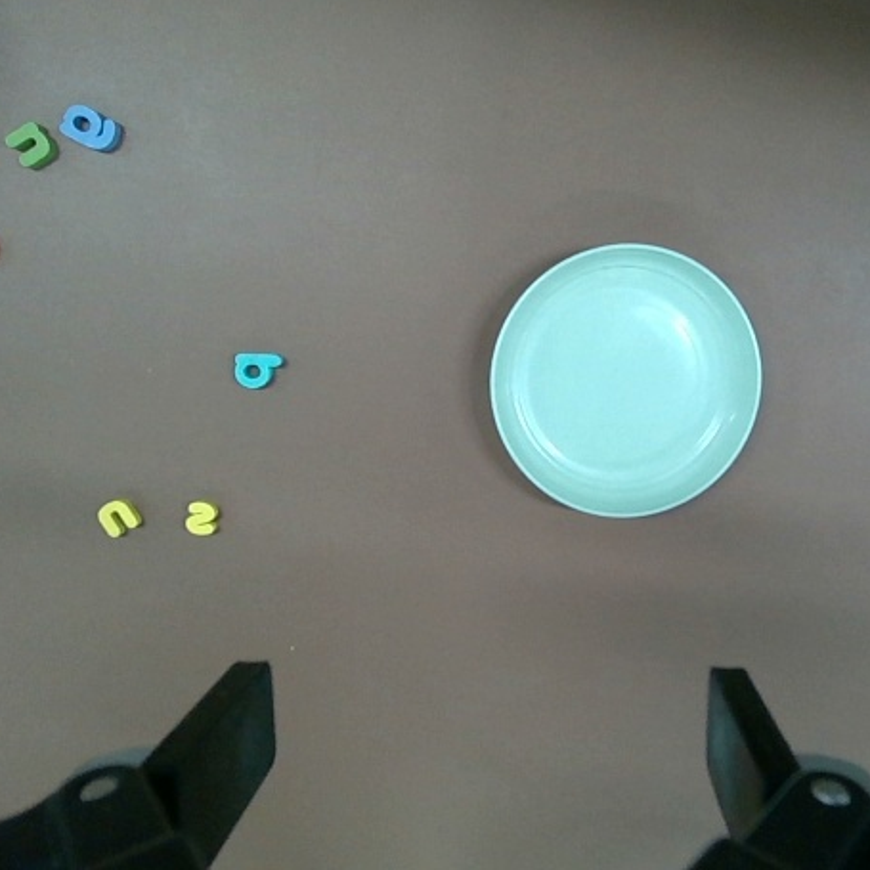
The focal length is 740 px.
For the round pale mint-green plate, is its width over 10 cm? True or false?
=> True.
So how far away from us is the round pale mint-green plate in this picture (cm)?
=> 55.1
